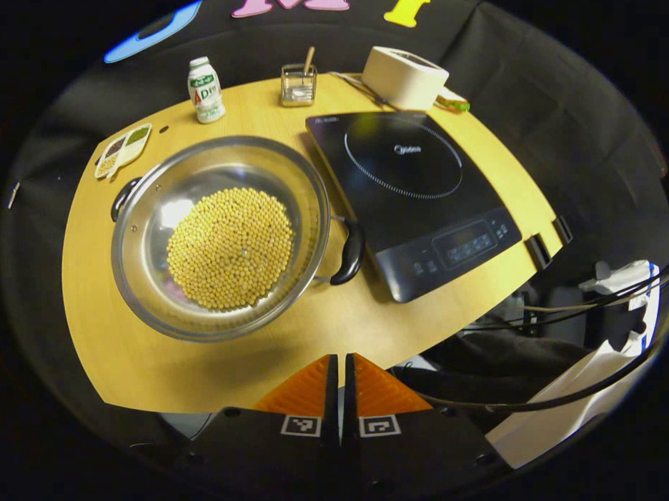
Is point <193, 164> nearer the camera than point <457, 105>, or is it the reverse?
point <193, 164>
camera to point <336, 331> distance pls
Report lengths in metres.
0.259m
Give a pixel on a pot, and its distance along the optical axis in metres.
<221, 237>, 0.271m
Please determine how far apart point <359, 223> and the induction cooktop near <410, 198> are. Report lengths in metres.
0.082m
